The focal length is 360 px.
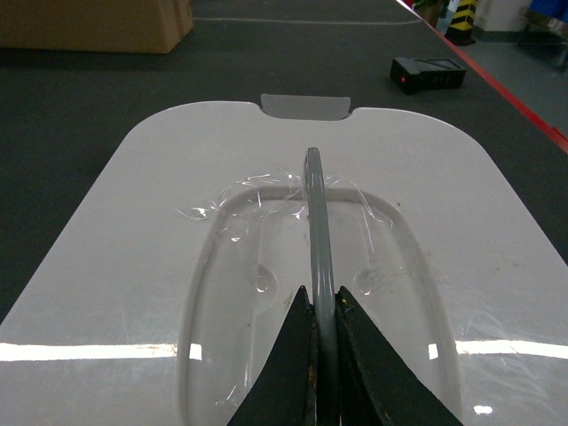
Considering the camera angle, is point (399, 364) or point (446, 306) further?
point (446, 306)

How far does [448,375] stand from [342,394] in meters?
0.06

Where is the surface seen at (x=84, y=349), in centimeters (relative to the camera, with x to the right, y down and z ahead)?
(-6.9, 4.3, 11.9)

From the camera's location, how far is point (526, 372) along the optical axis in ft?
0.38

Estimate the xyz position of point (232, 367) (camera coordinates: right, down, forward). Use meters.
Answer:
(-0.019, 0.049, 0.119)

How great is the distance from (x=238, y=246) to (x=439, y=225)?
0.10 m

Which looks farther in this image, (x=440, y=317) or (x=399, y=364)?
(x=440, y=317)

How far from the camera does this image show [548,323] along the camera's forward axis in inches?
5.17

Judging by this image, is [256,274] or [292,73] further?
[292,73]

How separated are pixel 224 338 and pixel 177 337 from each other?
0.02 m

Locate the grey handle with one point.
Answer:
(317,223)

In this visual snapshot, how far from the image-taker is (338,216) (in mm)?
174

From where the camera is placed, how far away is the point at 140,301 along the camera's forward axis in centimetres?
13.3

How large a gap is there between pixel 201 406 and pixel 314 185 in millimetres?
79

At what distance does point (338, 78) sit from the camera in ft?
2.68

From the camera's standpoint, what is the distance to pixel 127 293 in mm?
135

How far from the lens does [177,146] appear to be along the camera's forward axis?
0.21 m

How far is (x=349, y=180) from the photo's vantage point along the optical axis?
0.629ft
